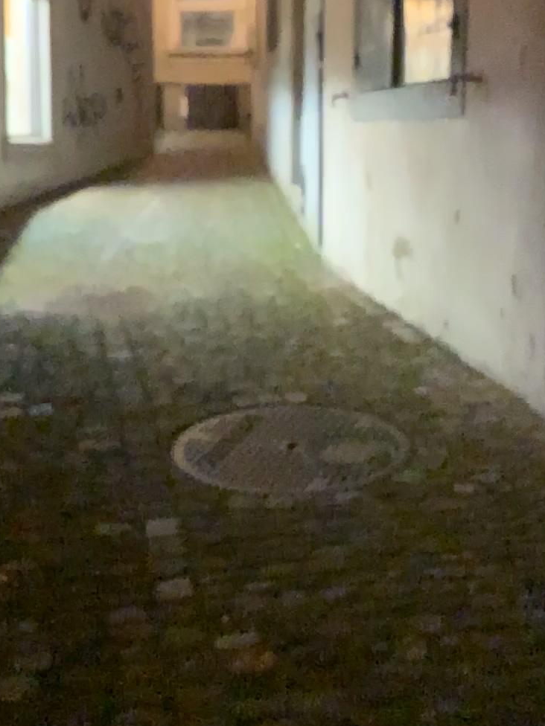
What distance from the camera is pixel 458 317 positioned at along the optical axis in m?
4.44

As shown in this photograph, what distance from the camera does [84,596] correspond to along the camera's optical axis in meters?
2.71

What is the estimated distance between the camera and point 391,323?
16.2ft

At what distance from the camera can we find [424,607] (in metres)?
2.64

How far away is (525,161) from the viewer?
12.3 ft

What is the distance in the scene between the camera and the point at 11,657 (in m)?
2.46

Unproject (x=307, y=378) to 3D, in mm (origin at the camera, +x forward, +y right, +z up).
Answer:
(4216, 123, -53)

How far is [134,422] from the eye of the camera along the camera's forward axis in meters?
3.79

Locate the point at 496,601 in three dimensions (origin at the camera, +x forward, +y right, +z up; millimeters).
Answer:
(2658, 489, -517)

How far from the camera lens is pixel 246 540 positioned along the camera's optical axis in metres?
2.98

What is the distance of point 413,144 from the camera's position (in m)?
4.85

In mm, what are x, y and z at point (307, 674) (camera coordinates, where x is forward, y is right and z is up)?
(2395, 68, -603)
